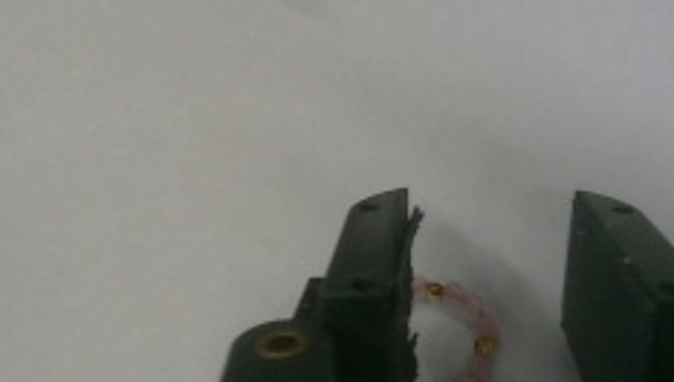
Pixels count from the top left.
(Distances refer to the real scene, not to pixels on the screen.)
The segment joining the spot at column 672, row 232 and the spot at column 244, row 134 has a length of 9.8 cm.
Relative to the camera, the spot at column 672, row 232 sits at a depth of 11.5 cm.
The z-distance from the camera to the spot at column 337, row 279 is 7.6 cm.
The distance between the lens and the spot at column 279, row 82 is 16.1 cm.
Between the spot at column 464, row 360 and the spot at column 111, row 169, the one that comes first in depth is the spot at column 464, row 360.
Seen from the camera, the spot at column 244, row 134 lies at a depth of 15.5 cm.
The distance separating the spot at column 111, row 169 and the spot at column 337, row 279 is roughly 10.0 cm.
